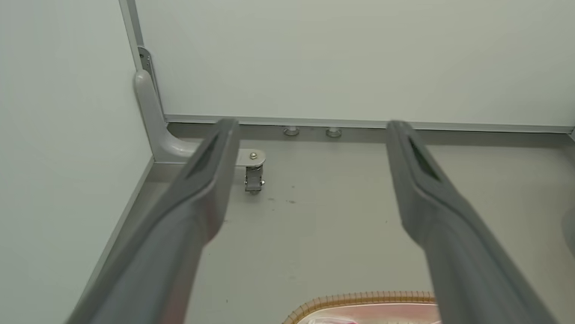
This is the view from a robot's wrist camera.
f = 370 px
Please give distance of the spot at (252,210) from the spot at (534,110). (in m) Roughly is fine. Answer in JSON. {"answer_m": 0.64}
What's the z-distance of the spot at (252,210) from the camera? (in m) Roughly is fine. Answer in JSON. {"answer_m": 0.71}
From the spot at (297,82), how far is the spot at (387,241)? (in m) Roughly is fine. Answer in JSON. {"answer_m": 0.35}
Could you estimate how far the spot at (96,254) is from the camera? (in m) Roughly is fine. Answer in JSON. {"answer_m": 0.53}
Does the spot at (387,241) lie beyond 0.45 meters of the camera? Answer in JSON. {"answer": true}
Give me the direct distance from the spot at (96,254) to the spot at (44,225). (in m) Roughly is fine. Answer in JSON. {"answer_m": 0.13}
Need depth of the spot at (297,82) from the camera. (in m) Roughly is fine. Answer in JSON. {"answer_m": 0.73}
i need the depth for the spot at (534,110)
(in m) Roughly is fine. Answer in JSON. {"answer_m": 0.77}
